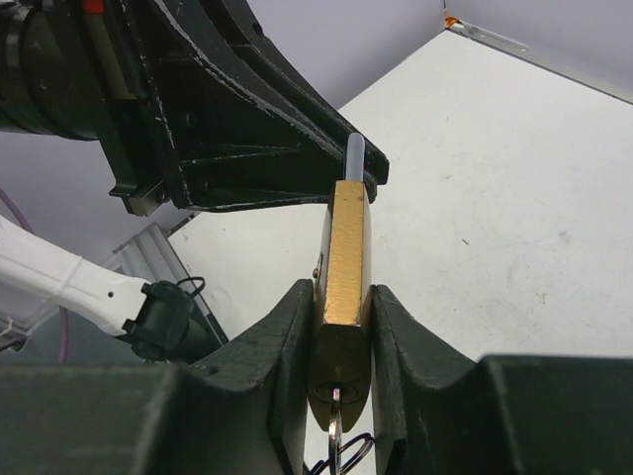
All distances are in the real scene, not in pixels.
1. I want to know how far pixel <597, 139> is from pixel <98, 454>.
Best guess: 0.751 m.
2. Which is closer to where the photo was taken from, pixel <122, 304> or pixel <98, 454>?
Pixel <98, 454> is closer.
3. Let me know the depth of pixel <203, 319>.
0.655 m from the camera.
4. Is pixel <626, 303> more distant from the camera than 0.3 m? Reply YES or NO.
YES
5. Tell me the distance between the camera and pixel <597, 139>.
It's about 0.616 m away.
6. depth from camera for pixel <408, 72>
Maybe 0.838 m.
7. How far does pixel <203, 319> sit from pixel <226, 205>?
roughly 0.502 m
